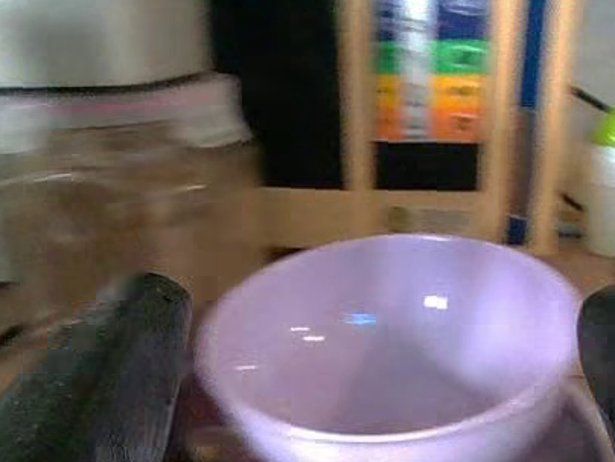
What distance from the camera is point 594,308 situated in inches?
3.76

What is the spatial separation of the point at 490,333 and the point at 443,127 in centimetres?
16.0

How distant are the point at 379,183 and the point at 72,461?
356mm

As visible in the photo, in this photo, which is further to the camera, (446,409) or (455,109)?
(455,109)

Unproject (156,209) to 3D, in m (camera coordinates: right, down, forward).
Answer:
(-0.071, -0.010, 0.297)

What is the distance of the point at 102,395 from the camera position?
0.224 feet

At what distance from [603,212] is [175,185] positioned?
0.314 metres

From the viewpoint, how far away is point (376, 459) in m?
0.184

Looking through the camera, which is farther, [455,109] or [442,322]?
[455,109]

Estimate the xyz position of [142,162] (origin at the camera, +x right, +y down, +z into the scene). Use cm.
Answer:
(-7.6, -3.2, 29.4)

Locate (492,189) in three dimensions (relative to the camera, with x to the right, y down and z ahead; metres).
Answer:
(0.120, -0.027, 0.391)

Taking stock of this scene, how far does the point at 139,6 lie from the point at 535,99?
0.231 m

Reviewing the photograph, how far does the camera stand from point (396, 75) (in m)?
0.381

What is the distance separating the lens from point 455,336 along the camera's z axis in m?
0.283

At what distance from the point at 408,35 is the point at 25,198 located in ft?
0.760

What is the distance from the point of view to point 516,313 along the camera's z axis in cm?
26.0

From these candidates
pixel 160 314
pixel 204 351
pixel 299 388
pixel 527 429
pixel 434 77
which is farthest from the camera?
pixel 434 77

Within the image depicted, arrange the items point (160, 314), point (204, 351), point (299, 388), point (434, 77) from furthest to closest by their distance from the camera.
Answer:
point (434, 77) > point (299, 388) > point (204, 351) > point (160, 314)

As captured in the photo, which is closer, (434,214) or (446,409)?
(446,409)

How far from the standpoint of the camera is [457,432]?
0.179m

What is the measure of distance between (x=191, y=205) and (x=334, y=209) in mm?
139

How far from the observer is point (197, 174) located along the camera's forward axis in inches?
11.88

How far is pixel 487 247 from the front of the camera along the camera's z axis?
0.279 metres
